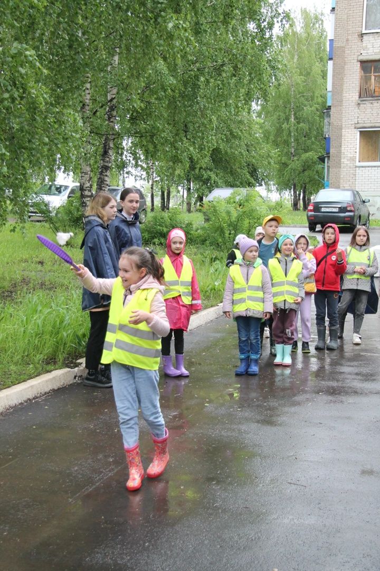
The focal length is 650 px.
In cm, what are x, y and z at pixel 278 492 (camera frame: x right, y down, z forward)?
(55, 127, 400)

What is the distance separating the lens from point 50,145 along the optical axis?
8273mm

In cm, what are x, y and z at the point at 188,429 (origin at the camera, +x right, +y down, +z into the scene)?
(-1, 115, 521)

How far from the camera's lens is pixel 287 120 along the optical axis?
5278 centimetres

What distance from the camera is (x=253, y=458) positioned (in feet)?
15.0

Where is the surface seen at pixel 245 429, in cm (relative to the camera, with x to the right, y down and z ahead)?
(44, 115, 520)

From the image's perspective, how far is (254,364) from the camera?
23.2 feet

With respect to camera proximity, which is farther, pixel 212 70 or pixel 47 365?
pixel 212 70

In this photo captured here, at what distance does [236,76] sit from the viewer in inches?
674

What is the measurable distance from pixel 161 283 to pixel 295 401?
228cm

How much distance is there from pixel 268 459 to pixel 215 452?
1.28 feet

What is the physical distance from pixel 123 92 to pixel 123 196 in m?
9.06

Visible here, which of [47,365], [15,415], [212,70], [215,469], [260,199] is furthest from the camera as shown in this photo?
[212,70]

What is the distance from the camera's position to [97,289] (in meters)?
4.71

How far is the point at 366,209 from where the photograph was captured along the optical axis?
25.6m

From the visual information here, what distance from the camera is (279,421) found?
17.7 feet

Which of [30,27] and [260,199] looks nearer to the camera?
[30,27]

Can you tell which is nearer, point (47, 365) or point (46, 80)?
point (47, 365)

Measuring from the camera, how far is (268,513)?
12.2 feet

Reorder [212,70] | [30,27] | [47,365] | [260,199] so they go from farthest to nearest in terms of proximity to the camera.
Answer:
[212,70], [260,199], [30,27], [47,365]

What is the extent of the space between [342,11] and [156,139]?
22048mm

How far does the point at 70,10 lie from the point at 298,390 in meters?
6.63

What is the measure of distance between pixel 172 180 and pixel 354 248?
21.4 metres
